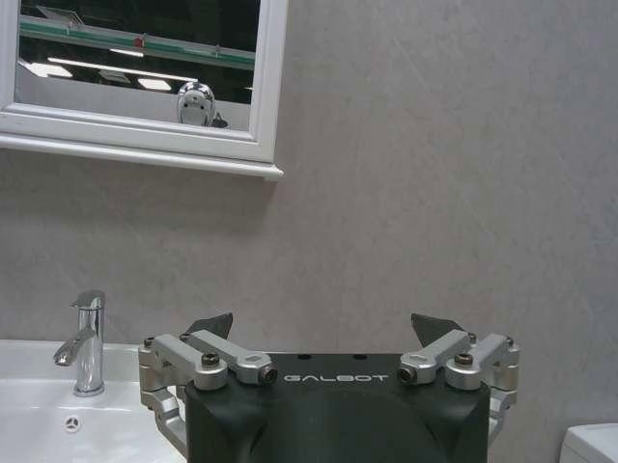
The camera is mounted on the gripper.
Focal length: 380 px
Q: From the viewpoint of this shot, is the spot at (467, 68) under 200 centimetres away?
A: Yes.
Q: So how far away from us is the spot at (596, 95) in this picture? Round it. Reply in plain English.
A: That's 82 centimetres.
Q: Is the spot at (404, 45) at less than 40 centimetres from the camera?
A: No.
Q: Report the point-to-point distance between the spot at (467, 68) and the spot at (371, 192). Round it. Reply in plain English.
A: About 33 centimetres, straight-line.
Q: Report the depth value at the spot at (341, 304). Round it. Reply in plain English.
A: Maybe 80 centimetres.
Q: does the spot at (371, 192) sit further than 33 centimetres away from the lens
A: Yes.
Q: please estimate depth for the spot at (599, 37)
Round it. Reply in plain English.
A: Approximately 81 centimetres.
